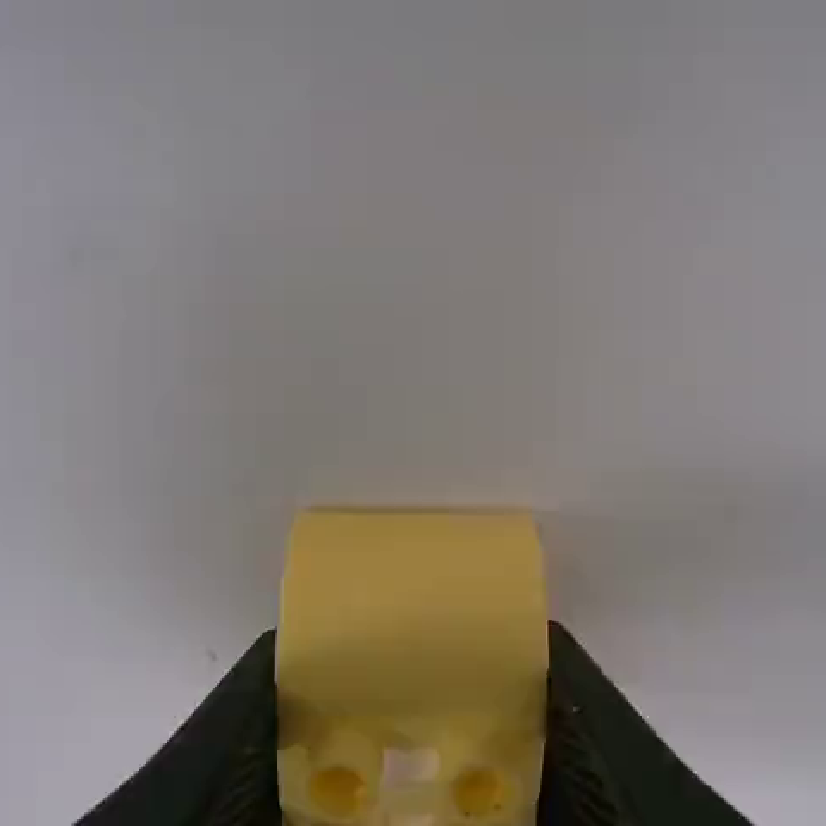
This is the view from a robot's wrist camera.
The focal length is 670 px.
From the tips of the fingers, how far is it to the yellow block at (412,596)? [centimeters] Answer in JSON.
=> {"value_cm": 2.0}
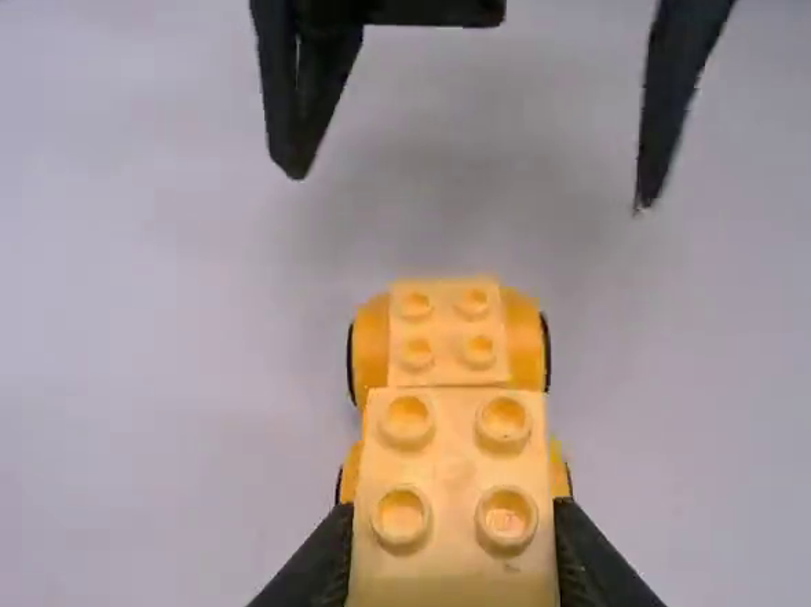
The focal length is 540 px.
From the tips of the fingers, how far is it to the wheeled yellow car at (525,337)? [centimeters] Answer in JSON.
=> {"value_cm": 5.2}
